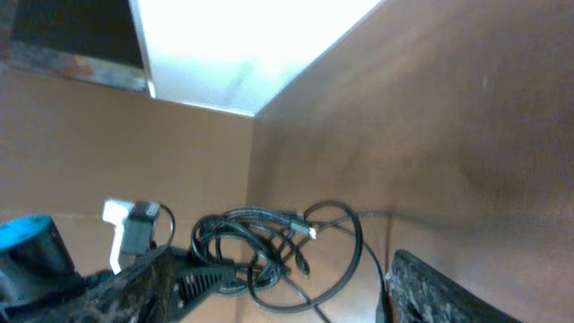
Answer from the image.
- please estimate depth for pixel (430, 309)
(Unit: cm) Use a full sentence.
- In this image, the depth of pixel (430, 309) is roughly 7.1 centimetres.
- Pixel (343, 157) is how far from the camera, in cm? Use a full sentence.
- Pixel (343, 157) has a depth from the camera of 49.1 centimetres.
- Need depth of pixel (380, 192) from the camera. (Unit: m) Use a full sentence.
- The range from the camera to pixel (380, 192) is 0.392 metres.
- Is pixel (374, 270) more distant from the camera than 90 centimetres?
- No
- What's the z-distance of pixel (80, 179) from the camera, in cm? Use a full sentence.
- The distance between the lens and pixel (80, 179) is 88.3 centimetres.
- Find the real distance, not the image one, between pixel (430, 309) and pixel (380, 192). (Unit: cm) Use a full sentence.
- In the real scene, pixel (430, 309) and pixel (380, 192) are separated by 33.5 centimetres, point to point.
